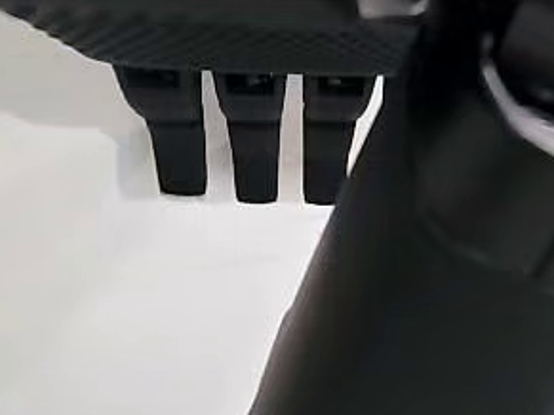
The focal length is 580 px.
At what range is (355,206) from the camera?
0.065 metres

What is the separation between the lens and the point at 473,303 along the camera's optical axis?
58 mm

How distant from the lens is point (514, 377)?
61 millimetres

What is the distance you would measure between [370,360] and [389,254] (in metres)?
0.014

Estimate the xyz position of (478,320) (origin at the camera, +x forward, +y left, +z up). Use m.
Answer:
(0.059, -0.021, -0.012)

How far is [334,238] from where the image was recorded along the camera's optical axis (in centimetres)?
6.9

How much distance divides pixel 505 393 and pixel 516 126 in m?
0.031

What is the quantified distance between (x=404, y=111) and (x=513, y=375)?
3.1cm

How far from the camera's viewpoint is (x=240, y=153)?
18.4cm

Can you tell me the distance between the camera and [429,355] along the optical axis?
2.46 inches

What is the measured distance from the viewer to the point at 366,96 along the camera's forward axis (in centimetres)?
14.1

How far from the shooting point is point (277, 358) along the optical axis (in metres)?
0.080

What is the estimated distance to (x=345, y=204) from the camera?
0.067m

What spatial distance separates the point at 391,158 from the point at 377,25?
0.048ft

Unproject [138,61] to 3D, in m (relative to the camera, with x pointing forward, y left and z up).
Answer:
(0.082, 0.019, 0.019)

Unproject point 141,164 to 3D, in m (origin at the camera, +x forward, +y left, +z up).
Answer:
(0.192, 0.044, 0.013)
